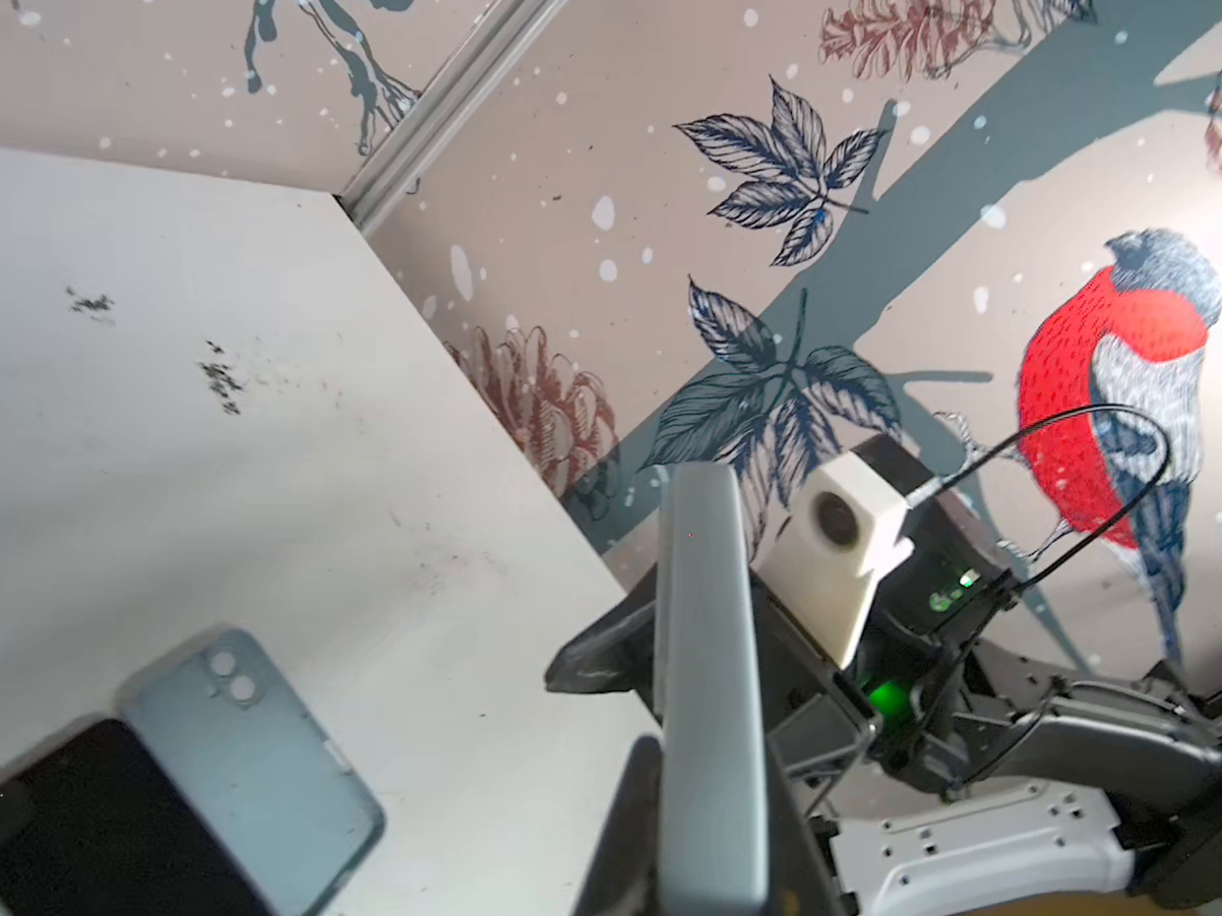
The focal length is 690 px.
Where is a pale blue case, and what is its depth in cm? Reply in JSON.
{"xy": [250, 758], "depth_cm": 38.4}
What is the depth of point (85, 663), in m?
0.355
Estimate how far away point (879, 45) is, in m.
0.686
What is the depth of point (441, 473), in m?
0.661
